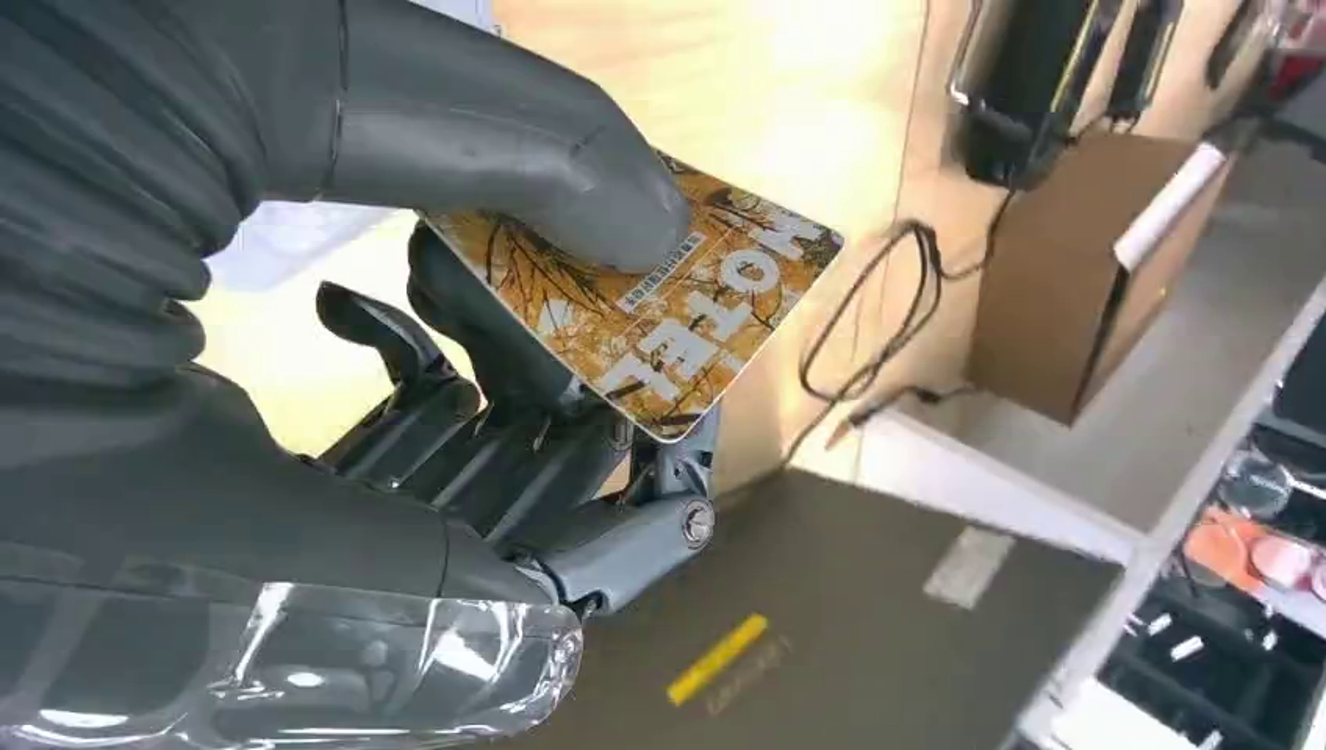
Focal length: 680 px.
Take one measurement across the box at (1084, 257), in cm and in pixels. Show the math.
Physical size ≈ 29.1 cm
Endpoints: (1008, 399), (1150, 138)
Apparent size = √((1150 - 1008)² + (399 - 138)²) = 297 px
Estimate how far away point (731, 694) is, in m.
0.351
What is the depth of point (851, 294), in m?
0.493
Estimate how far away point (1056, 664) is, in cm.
31.4
